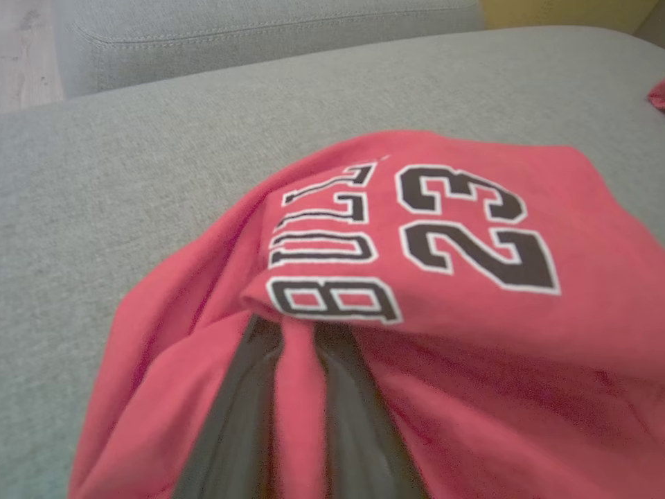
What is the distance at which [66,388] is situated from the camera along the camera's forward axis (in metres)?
0.088

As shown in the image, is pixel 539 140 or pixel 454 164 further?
pixel 539 140

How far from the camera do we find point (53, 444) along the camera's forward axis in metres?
0.080

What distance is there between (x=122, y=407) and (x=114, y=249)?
0.205 feet

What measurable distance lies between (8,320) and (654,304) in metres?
0.176

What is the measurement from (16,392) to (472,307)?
0.408 feet

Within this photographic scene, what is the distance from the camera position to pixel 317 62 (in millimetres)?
241

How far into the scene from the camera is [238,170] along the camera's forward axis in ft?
0.494

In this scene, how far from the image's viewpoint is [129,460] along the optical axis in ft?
0.221

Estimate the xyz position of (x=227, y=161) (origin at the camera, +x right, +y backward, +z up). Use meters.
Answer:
(-0.049, -0.155, 0.041)

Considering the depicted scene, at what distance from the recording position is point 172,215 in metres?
0.130

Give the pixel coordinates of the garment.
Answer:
(476, 333)

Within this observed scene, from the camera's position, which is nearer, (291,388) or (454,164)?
(291,388)

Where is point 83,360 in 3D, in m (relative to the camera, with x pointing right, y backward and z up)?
(-0.076, -0.093, -0.034)

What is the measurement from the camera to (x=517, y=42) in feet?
1.015

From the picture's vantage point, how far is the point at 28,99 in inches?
27.90

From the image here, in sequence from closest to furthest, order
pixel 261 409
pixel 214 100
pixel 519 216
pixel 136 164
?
pixel 261 409, pixel 519 216, pixel 136 164, pixel 214 100
